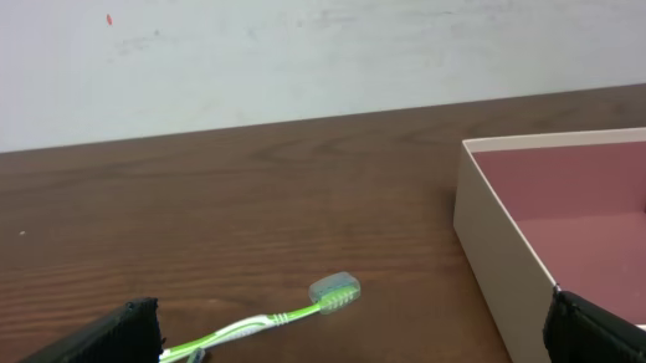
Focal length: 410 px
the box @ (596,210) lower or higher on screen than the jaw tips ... higher
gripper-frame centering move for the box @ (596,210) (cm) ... 24.5 right / 13.2 down
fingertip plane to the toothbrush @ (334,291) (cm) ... 17.2
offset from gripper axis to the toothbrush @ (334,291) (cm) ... 0.8 left / 15.0 down
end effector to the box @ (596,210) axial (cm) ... 26.4
